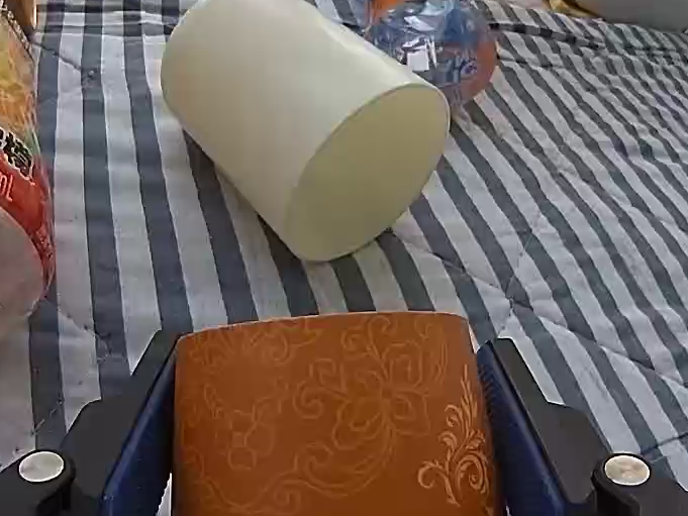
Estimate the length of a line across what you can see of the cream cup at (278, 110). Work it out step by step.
Actual size ≈ 10.8 cm
Endpoints: (170, 36), (411, 202)
Size in the image = √((411 - 170)² + (202 - 36)²) = 293 px
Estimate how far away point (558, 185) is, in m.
0.295
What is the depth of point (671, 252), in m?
0.271
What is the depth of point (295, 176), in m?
0.184
